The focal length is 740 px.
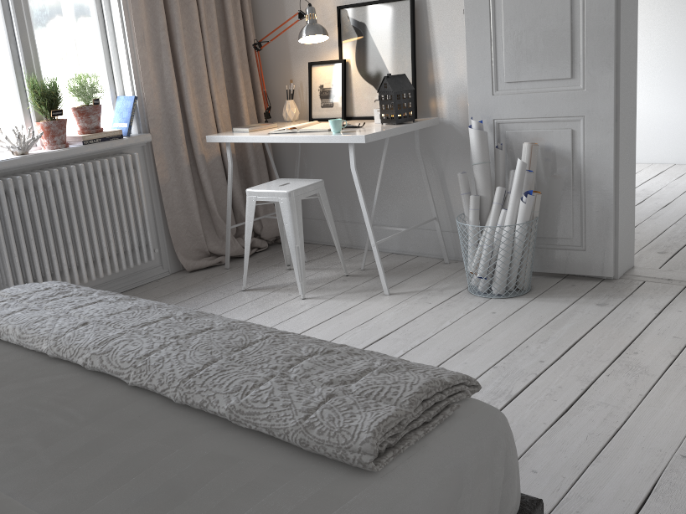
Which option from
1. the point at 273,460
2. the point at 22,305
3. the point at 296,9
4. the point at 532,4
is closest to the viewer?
the point at 273,460

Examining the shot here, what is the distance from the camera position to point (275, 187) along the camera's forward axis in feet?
12.2

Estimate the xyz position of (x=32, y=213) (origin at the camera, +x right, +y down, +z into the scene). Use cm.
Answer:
(-149, -21, 351)

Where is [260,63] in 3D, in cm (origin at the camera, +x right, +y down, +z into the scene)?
(-48, -113, 432)

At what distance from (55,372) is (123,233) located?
242 cm

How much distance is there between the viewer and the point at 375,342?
9.95 feet

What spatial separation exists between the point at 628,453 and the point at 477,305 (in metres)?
1.30

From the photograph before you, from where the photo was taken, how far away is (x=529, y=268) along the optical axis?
11.2 ft

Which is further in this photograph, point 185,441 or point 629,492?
point 629,492

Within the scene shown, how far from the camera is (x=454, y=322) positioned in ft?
10.4

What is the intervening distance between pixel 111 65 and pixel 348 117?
1.32m

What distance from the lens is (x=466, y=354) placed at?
2846 mm

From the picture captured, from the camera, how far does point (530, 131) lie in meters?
3.48

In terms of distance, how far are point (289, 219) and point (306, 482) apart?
8.33 feet

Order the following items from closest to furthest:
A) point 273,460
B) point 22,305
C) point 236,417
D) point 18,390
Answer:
point 273,460
point 236,417
point 18,390
point 22,305

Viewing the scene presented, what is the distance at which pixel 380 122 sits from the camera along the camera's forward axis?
3818 mm

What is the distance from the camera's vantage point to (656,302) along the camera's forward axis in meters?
3.20

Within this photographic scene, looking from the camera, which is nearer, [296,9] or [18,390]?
[18,390]

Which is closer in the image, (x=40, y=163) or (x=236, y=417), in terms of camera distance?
(x=236, y=417)

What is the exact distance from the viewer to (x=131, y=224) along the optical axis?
3917mm

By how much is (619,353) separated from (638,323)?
0.32 metres

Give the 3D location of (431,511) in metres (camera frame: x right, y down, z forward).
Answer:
(0.13, 0.38, 1.12)

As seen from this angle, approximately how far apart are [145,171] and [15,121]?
2.41 ft
